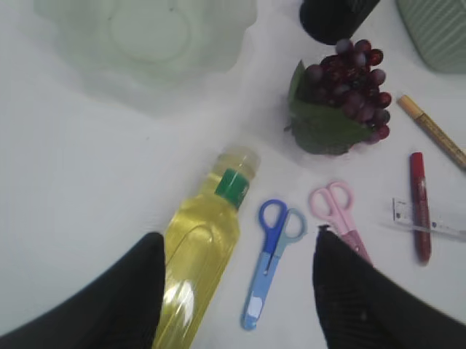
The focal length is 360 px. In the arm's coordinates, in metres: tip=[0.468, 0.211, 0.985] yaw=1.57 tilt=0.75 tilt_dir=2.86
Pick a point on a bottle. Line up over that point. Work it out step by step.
Bottle: at (200, 254)
Spot straight below the gripper: (181, 277)
Error right in the image ≈ 0.014 m
Error up in the image ≈ 0.017 m
Image right, in the arm's axes = (cos(yaw), sin(yaw)) = (cos(1.57), sin(1.57)) = (0.001, 1.000)
Image up, in the arm's axes = (-sin(yaw), cos(yaw)) = (-1.000, 0.001)
Move = error right * image right + error up * image up = 0.014 * (0.001, 1.000) + 0.017 * (-1.000, 0.001) = (-0.017, 0.014) m
Target = tip + move = (0.468, 0.211) + (-0.017, 0.014) = (0.451, 0.225) m
Length of the move = sqrt((-0.017)^2 + 0.014^2) = 0.022 m
Already lined up (within 0.02 m)? 0.022 >= 0.02, so no
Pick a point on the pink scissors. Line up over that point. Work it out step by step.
Pink scissors: at (338, 214)
Spot straight below the gripper: (181, 277)
Error right in the image ≈ 0.167 m
Error up in the image ≈ 0.068 m
Image right, in the arm's axes = (cos(yaw), sin(yaw)) = (cos(1.57), sin(1.57)) = (0.001, 1.000)
Image up, in the arm's axes = (-sin(yaw), cos(yaw)) = (-1.000, 0.001)
Move = error right * image right + error up * image up = 0.167 * (0.001, 1.000) + 0.068 * (-1.000, 0.001) = (-0.068, 0.167) m
Target = tip + move = (0.468, 0.211) + (-0.068, 0.167) = (0.400, 0.378) m
Length of the move = sqrt((-0.068)^2 + 0.167^2) = 0.180 m
Already lined up (within 0.02 m)? 0.180 >= 0.02, so no
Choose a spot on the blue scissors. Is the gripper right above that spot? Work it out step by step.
Blue scissors: at (269, 254)
Spot straight below the gripper: (181, 277)
Error right in the image ≈ 0.089 m
Error up in the image ≈ 0.024 m
Image right, in the arm's axes = (cos(yaw), sin(yaw)) = (cos(1.57), sin(1.57)) = (0.001, 1.000)
Image up, in the arm's axes = (-sin(yaw), cos(yaw)) = (-1.000, 0.001)
Move = error right * image right + error up * image up = 0.089 * (0.001, 1.000) + 0.024 * (-1.000, 0.001) = (-0.024, 0.089) m
Target = tip + move = (0.468, 0.211) + (-0.024, 0.089) = (0.444, 0.300) m
Length of the move = sqrt((-0.024)^2 + 0.089^2) = 0.092 m
Lined up (within 0.02 m)? 0.092 >= 0.02, so no
